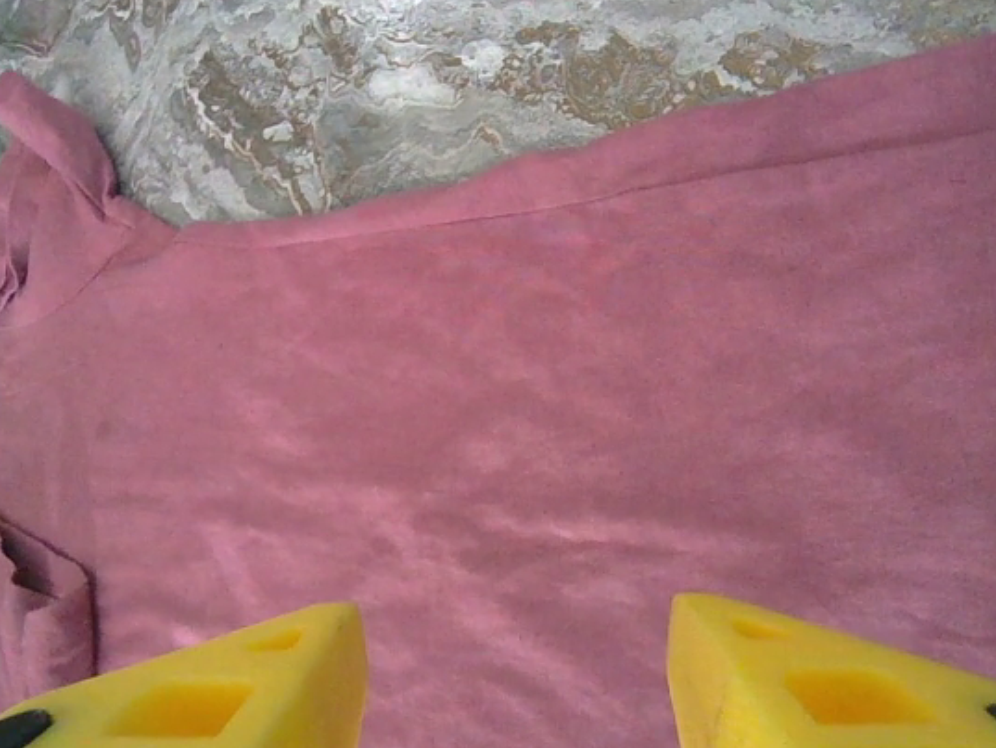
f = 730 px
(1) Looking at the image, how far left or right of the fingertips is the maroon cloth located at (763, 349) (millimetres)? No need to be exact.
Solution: For the maroon cloth located at (763, 349): 67 millimeters right.
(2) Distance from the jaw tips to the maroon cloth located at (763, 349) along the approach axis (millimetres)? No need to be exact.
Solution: 105 millimeters along the approach axis.
